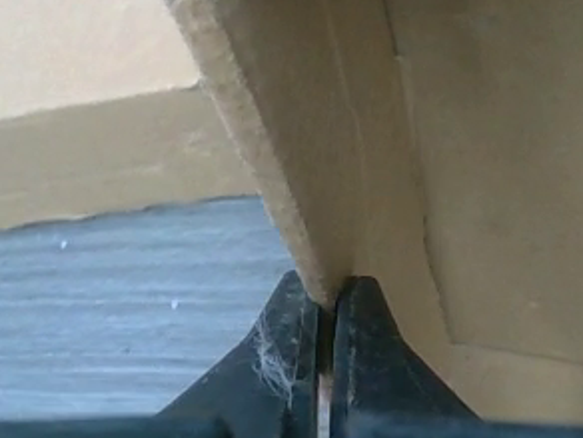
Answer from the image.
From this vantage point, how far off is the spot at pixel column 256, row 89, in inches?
About 4.2 in.

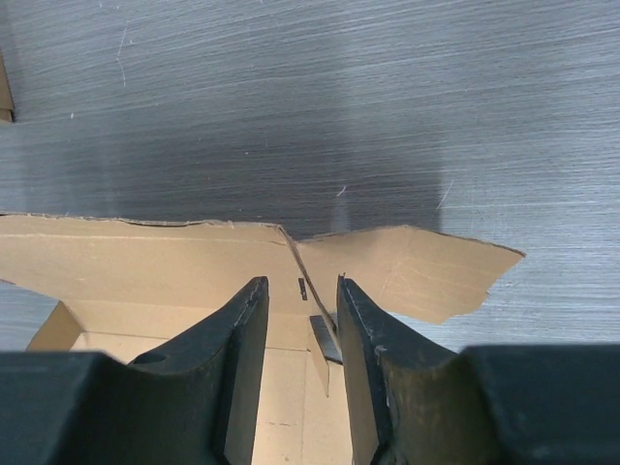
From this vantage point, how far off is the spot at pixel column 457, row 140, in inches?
About 12.7 in.

